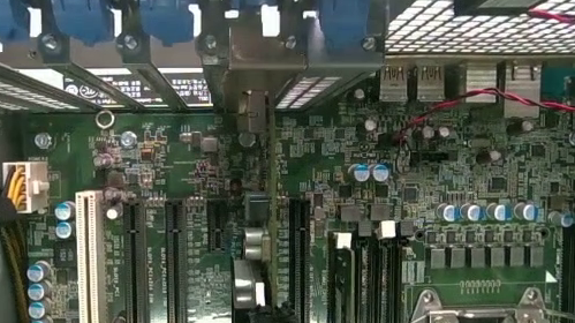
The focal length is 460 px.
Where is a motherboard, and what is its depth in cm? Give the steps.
Position in the image: (407, 238)
Endpoints: (29, 224), (563, 250)
Size in pixels = √((563 - 29)² + (250 - 224)²) = 535 px
Real size ≈ 27.4 cm
Distance = focal length · real size / size in pixels = 460 · 27.4 / 535 = 23.6 cm
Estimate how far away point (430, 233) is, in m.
0.231
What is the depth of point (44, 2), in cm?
10.7
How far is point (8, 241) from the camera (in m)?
0.211
